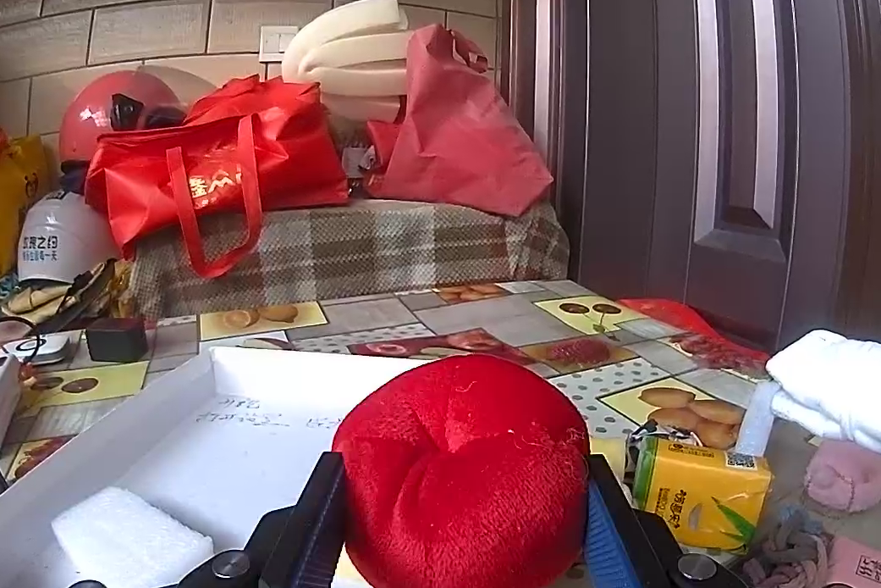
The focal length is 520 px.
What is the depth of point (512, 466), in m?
0.103
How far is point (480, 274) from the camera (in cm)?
85.9
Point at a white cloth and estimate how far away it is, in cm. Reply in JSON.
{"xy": [836, 382], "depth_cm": 15.2}
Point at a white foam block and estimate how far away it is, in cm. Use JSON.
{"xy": [117, 539], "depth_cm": 19.9}
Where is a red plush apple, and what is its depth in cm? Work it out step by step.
Pixel: (465, 459)
Endpoints: (349, 502), (587, 471)
Size in the image = √((587 - 349)² + (502 - 471)²) = 240 px
Actual size ≈ 5.0 cm
Distance from the camera = focal length · actual size / size in the image = 520 · 5.0 / 240 = 10.8 cm
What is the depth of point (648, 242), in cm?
100.4
